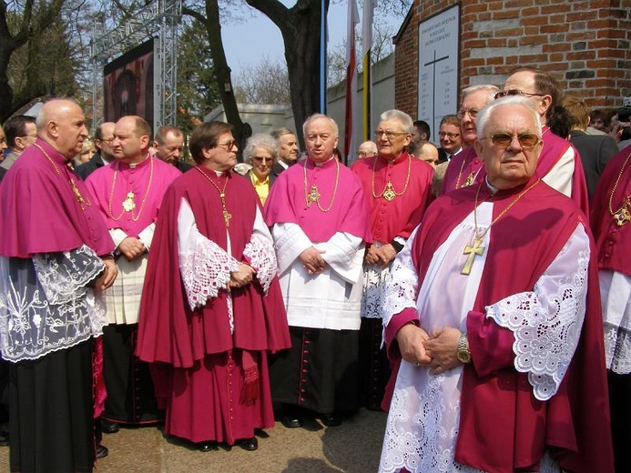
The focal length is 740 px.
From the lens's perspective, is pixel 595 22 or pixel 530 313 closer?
pixel 530 313

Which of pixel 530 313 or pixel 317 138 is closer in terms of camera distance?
pixel 530 313

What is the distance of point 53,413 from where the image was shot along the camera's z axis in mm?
3955

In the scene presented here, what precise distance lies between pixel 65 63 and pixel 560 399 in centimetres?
2733

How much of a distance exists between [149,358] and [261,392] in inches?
31.7

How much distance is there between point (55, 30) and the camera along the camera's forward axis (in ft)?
85.1

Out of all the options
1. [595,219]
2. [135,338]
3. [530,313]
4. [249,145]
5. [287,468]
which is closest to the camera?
[530,313]

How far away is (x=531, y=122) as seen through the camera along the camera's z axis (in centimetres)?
275

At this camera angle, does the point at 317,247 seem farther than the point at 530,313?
Yes

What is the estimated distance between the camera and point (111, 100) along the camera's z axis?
21500 millimetres

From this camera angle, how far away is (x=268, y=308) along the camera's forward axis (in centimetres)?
484

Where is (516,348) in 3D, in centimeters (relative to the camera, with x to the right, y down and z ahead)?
(70, 39, 257)

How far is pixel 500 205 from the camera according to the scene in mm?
2842

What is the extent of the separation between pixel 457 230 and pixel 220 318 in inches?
84.7

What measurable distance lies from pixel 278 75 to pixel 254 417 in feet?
139

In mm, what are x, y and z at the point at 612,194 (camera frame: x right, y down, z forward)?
(1405, -200, 3482)

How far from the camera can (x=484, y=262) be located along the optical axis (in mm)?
2744

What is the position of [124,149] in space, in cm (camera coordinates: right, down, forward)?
(-135, -61, 520)

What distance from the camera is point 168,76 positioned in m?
17.6

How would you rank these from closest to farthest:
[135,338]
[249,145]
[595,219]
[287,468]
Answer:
[595,219]
[287,468]
[135,338]
[249,145]

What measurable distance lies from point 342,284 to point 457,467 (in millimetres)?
2545

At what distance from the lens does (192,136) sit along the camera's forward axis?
486 cm

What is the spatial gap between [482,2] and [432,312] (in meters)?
5.24
